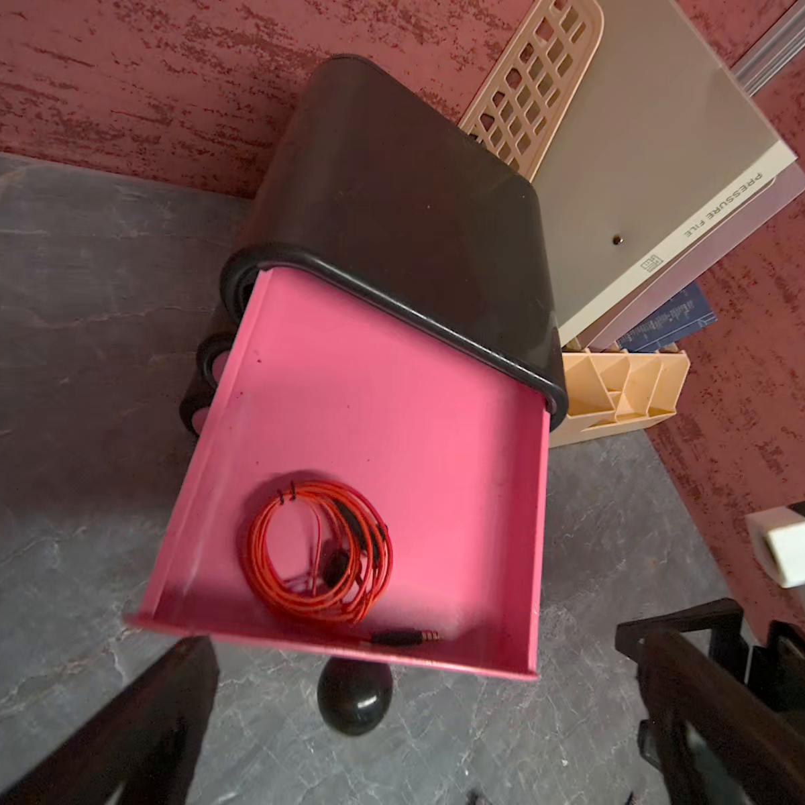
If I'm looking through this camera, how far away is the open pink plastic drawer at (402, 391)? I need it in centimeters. Maybe 25.3 centimeters.
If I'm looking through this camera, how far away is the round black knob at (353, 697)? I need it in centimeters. Maybe 17.4 centimeters.
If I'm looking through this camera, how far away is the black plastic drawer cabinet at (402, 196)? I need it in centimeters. Maybe 24.6 centimeters.
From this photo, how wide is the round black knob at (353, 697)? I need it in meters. Something like 0.030 meters.
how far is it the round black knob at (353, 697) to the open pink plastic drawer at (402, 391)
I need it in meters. 0.137 meters or so.
